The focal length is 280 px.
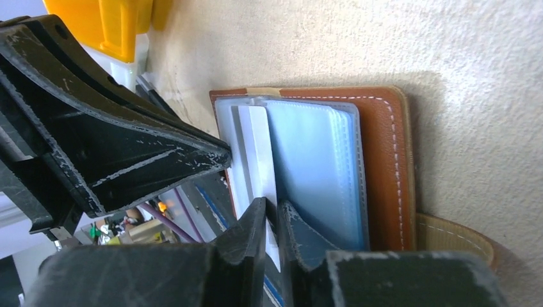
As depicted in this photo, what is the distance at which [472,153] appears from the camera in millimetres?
70

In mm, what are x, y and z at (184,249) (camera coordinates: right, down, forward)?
(-11, 11, 33)

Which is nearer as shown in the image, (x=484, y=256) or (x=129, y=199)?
(x=484, y=256)

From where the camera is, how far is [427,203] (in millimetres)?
86

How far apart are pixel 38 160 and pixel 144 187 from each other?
0.05m

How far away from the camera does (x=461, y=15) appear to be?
6.1cm

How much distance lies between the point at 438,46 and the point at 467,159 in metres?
0.03

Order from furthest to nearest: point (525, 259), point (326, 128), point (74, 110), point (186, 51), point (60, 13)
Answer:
point (60, 13) > point (186, 51) > point (74, 110) > point (326, 128) > point (525, 259)

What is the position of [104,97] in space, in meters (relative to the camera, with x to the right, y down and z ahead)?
(-0.090, -0.031, 0.144)

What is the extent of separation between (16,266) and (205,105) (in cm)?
126.0

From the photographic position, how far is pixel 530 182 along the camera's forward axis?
0.06 meters

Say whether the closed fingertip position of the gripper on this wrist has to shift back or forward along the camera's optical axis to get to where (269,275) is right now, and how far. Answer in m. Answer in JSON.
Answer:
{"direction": "forward", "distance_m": 0.075}

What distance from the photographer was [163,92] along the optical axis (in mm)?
341

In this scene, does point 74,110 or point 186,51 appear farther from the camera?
point 186,51

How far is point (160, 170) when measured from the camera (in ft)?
0.56

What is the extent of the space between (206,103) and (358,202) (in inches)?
6.51

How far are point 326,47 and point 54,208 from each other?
15.4 cm

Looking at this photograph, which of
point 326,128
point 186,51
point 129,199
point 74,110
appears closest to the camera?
point 326,128

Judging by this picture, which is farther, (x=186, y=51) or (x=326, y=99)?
(x=186, y=51)

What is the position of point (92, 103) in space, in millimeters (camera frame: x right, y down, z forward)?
(-89, -26, 133)

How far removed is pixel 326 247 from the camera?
0.275 ft

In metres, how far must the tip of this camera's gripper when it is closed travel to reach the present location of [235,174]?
0.04

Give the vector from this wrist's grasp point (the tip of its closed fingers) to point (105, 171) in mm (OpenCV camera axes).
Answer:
(-95, -18, 9)

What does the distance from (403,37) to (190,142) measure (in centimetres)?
12.7

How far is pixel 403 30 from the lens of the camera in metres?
0.07

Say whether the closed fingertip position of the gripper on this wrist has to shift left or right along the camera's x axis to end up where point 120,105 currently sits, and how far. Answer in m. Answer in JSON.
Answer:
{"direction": "left", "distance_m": 0.082}

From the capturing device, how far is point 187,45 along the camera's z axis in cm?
21.5
